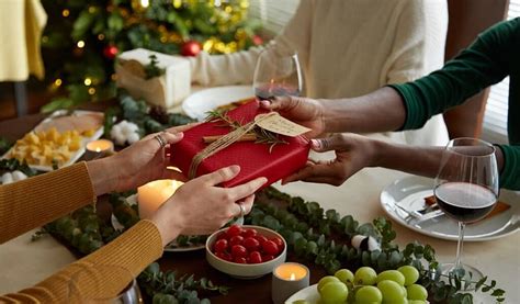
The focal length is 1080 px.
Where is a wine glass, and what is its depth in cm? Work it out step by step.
Position in the image: (466, 190)
Endpoints: (460, 277), (470, 138)
Size in pixels = sqrt((470 - 460)^2 + (277 - 138)^2) = 139 px
Real size: about 21.6 cm
Distance = focal length * real size / size in pixels = 1080 * 21.6 / 139 = 167.8 cm
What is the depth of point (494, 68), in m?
2.25
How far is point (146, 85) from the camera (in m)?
2.44
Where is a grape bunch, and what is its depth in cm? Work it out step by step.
Position in the image: (373, 286)
Endpoints: (318, 288), (422, 286)
Size in pixels = sqrt((422 - 318)^2 + (288 - 286)^2) = 104 px
Real size: about 15.1 cm
Distance = focal length * real size / size in pixels = 1080 * 15.1 / 104 = 156.8 cm
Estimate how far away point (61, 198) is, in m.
1.73
